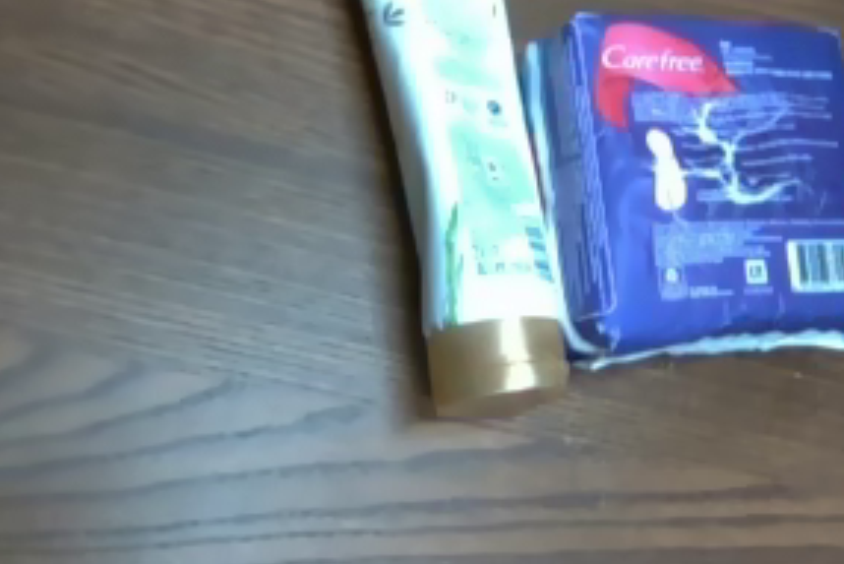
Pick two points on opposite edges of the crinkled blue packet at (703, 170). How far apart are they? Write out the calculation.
Actual size: about 12.4 cm
Endpoints: (676, 19), (736, 351)
Size in the image = sqrt((736 - 676)^2 + (351 - 19)^2) = 337 px
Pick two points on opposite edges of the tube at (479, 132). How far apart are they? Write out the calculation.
Actual size: about 4.9 cm
Endpoints: (397, 148), (525, 124)
Size in the image = sqrt((525 - 397)^2 + (148 - 124)^2) = 130 px
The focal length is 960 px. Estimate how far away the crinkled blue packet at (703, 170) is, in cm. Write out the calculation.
Distance from the camera = focal length * actual size / size in the image = 960 * 12.4 / 337 = 35.3 cm
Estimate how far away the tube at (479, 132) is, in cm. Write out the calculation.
Distance from the camera = focal length * actual size / size in the image = 960 * 4.9 / 130 = 36.2 cm
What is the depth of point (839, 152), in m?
0.360
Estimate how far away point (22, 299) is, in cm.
32.5
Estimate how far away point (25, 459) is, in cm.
31.3
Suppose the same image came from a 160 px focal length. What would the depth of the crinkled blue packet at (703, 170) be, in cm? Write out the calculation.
Distance from the camera = focal length * actual size / size in the image = 160 * 12.4 / 337 = 5.9 cm
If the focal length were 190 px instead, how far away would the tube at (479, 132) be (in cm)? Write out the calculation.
Distance from the camera = focal length * actual size / size in the image = 190 * 4.9 / 130 = 7.2 cm
